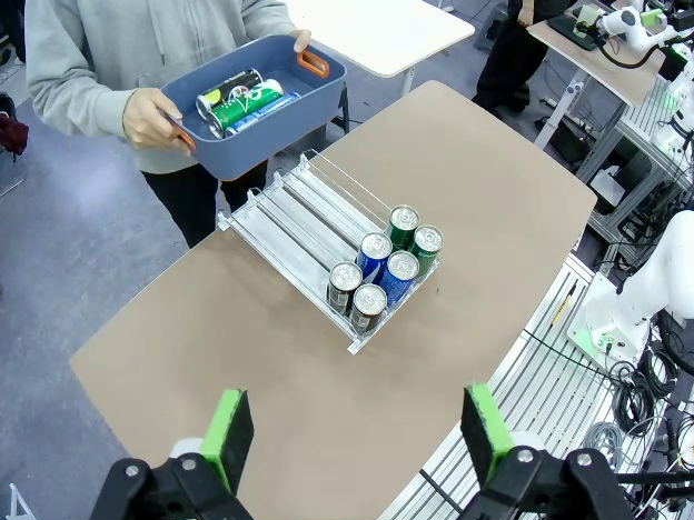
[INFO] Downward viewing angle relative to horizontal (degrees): 62
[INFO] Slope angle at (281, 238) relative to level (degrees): 1
